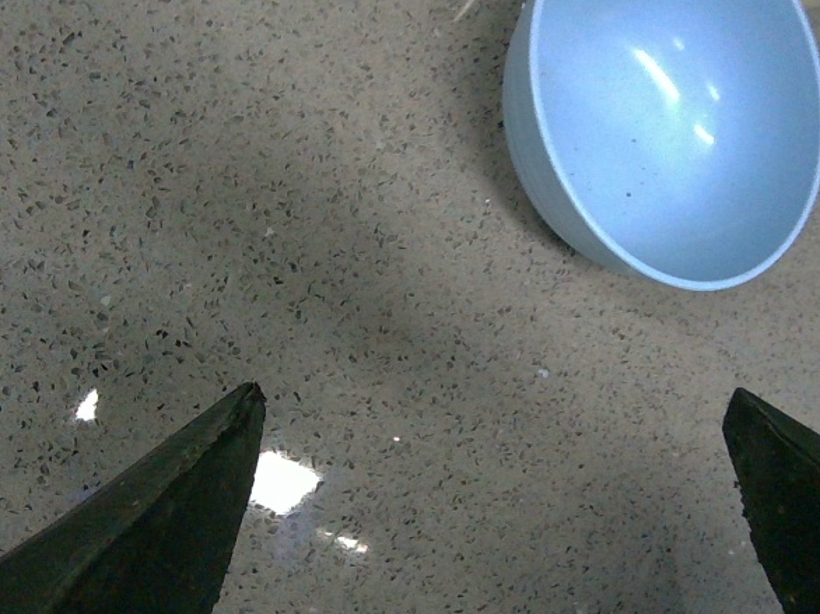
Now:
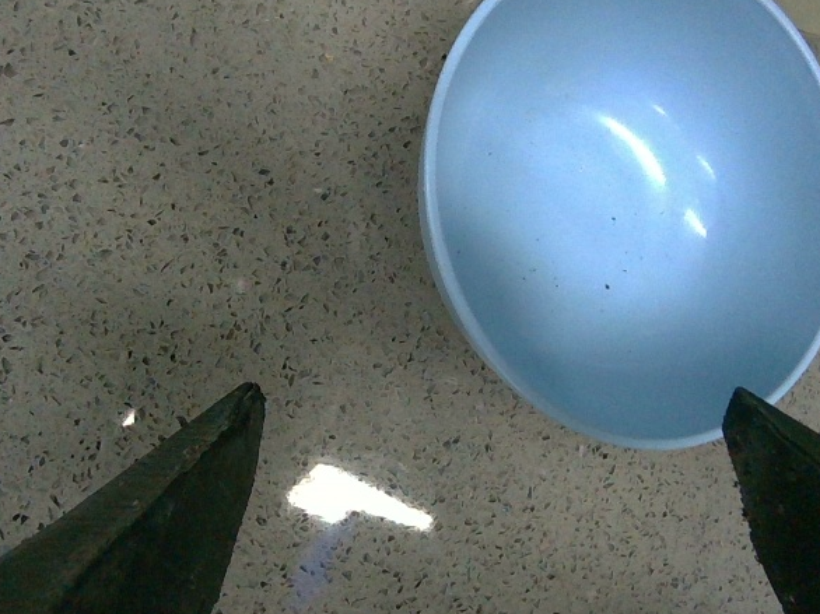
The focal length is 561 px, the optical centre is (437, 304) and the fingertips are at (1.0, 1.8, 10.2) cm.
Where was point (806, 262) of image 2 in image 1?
[789, 167]
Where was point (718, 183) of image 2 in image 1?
[721, 105]
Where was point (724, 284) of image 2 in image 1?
[724, 187]
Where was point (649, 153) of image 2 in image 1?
[668, 81]
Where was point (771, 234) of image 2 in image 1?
[763, 144]
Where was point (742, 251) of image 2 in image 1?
[739, 159]
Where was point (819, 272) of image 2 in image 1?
[799, 174]
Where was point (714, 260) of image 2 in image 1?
[716, 169]
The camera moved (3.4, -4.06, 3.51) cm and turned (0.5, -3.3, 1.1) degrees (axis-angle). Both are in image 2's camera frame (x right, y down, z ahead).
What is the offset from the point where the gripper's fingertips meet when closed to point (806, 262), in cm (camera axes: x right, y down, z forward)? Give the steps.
In image 1: (789, 167)
Lens distortion: small
With the camera's turn undone = (789, 167) rotated by (-0.5, 3.3, -1.1) degrees = (832, 160)
Disparity in y = 160 - 262 = -102 px
Pixels from centre = 160 - 304 = -144 px
Depth = (focal length * move down - pixels from centre * move ahead) / disparity = (561 * (-4.06) - (-144) * 3.51) / (-102) = (-2277.66 - (-505.44)) / (-102) = -1772.22 / (-102) = 17.4 cm
Right of the camera ~ 11.6 cm
Down from the camera ~ -1.3 cm
Offset = (right, down, depth) - fingertips = (11.6, -1.3, 17.4) - (1.0, 1.8, 10.2) = (10.6, -3.1, 7.2) cm
Between the fingers? no
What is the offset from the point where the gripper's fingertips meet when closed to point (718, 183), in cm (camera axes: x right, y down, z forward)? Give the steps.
In image 1: (721, 105)
Lens distortion: small
With the camera's turn undone = (721, 105) rotated by (-0.5, 3.3, -1.1) degrees = (758, 98)
Disparity in y = 98 - 183 = -85 px
Pixels from centre = 98 - 304 = -206 px
Depth = (focal length * move down - pixels from centre * move ahead) / disparity = (561 * (-4.06) - (-206) * 3.51) / (-85) = (-2277.66 - (-723.06)) / (-85) = -1554.6 / (-85) = 18.3 cm
Right of the camera = (x - centre x) * depth / focal length = (718 - 437) * 18.3 / 561 = 9.2 cm
Down from the camera = (y - centre y) * depth / focal length = (183 - 304) * 18.3 / 561 = -3.9 cm
Offset = (right, down, depth) - fingertips = (9.2, -3.9, 18.3) - (1.0, 1.8, 10.2) = (8.2, -5.7, 8.1) cm
Between the fingers? no
